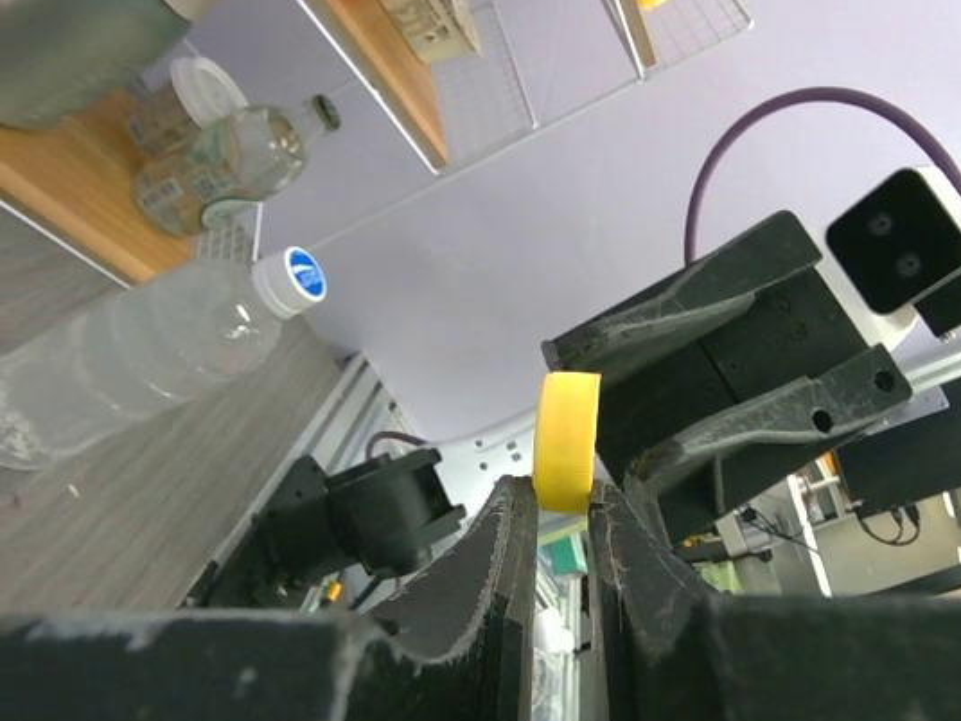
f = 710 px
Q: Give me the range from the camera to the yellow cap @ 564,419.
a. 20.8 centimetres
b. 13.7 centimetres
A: b
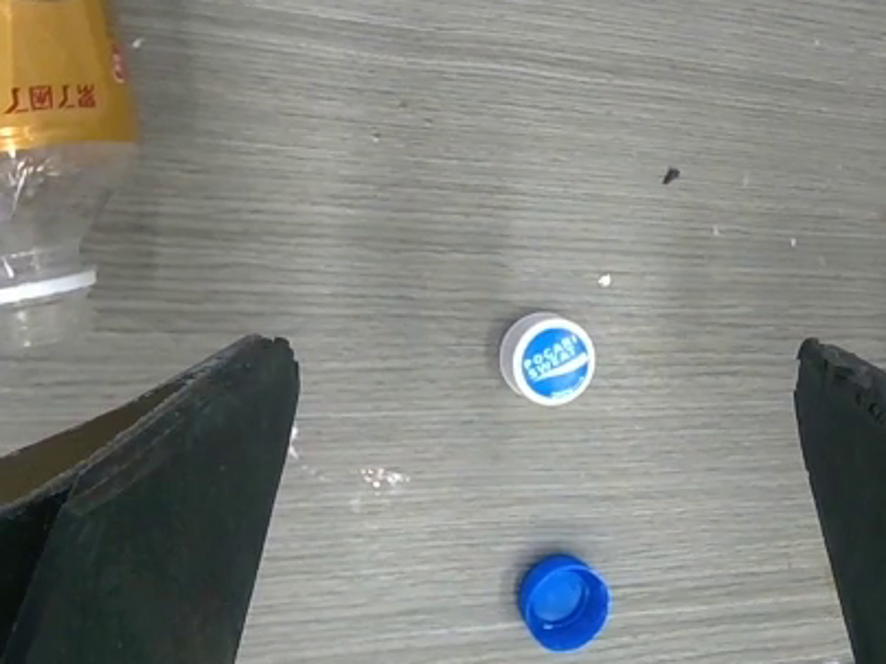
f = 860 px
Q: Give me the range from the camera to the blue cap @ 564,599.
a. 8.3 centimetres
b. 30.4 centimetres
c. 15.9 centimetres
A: b
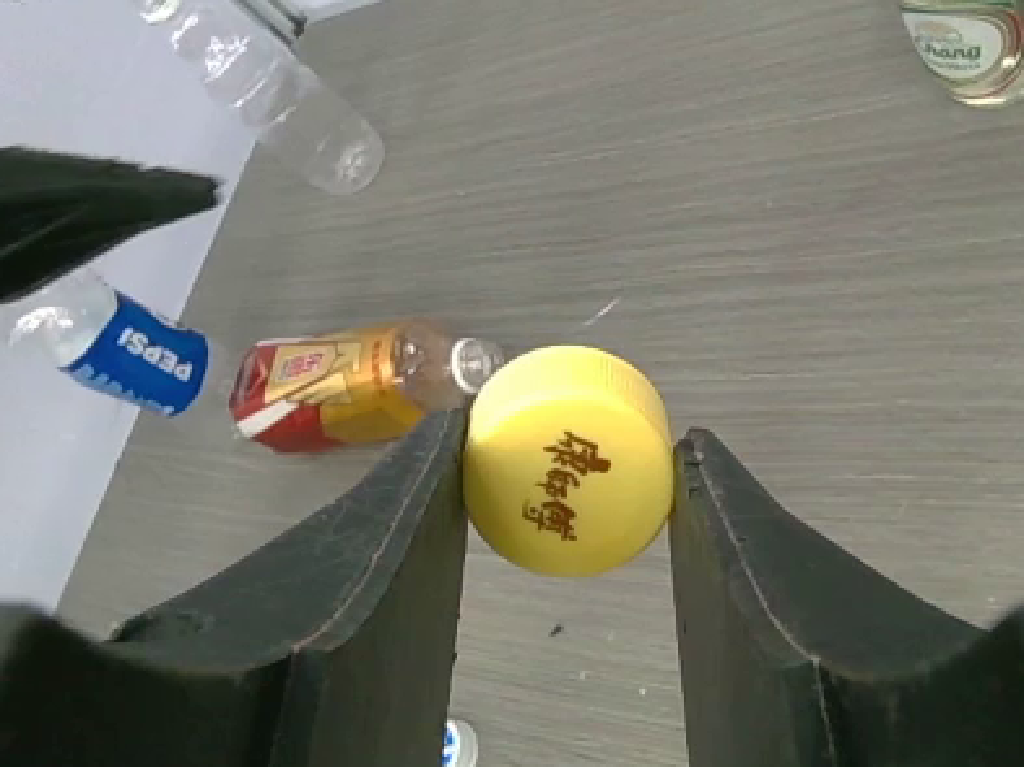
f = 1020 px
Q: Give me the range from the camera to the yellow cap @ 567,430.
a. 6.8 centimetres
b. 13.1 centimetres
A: b
